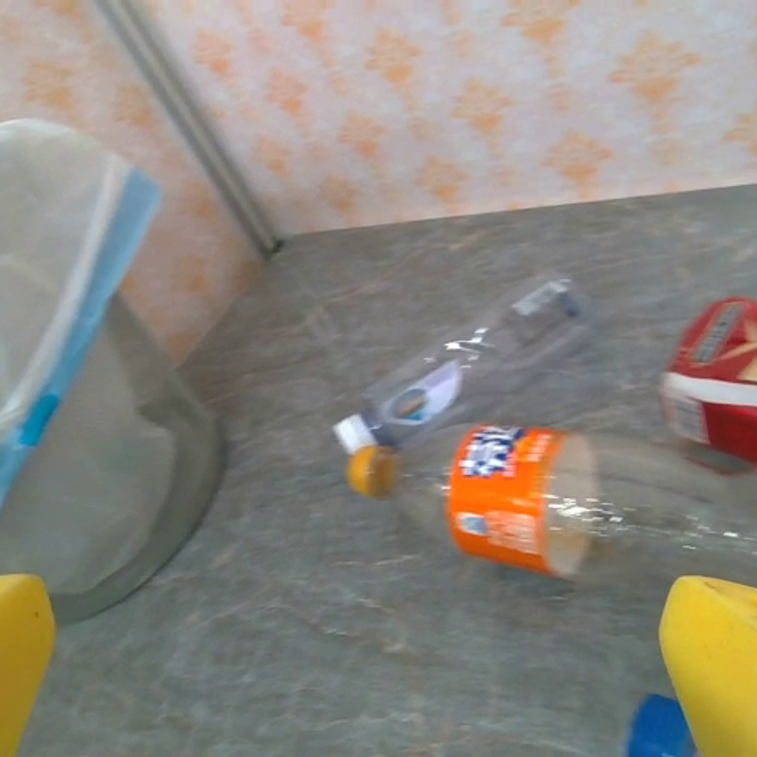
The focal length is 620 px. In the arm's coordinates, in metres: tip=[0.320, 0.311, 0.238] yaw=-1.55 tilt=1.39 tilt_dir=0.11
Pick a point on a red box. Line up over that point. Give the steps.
Red box: at (751, 379)
Going straight down, the gripper lands: below the picture
Offset right in the picture ≈ 0.120 m
Offset up in the picture ≈ 0.164 m
Picture right, in the arm's axes = (cos(yaw), sin(yaw)) = (cos(-1.55), sin(-1.55)) = (0.021, -1.000)
Picture up, in the arm's axes = (-sin(yaw), cos(yaw)) = (1.000, 0.021)
Move = offset right × picture right + offset up × picture up = 0.120 × (0.021, -1.000) + 0.164 × (1.000, 0.021) = (0.167, -0.117) m
Target = tip + move = (0.320, 0.311) + (0.167, -0.117) = (0.487, 0.194) m
Length of the move = √(0.167² + (-0.117)²) = 0.204 m
Lined up already (within 0.02 m)? 0.204 ≥ 0.02, so no
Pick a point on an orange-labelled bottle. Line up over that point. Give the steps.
Orange-labelled bottle: at (516, 497)
Going straight down, the gripper lands: below the picture
Offset right in the picture ≈ 0.007 m
Offset up in the picture ≈ 0.135 m
Picture right, in the arm's axes = (cos(yaw), sin(yaw)) = (cos(-1.55), sin(-1.55)) = (0.021, -1.000)
Picture up, in the arm's axes = (-sin(yaw), cos(yaw)) = (1.000, 0.021)
Move = offset right × picture right + offset up × picture up = 0.007 × (0.021, -1.000) + 0.135 × (1.000, 0.021) = (0.135, -0.004) m
Target = tip + move = (0.320, 0.311) + (0.135, -0.004) = (0.455, 0.307) m
Length of the move = √(0.135² + (-0.004)²) = 0.135 m
Lined up already (within 0.02 m)? 0.135 ≥ 0.02, so no
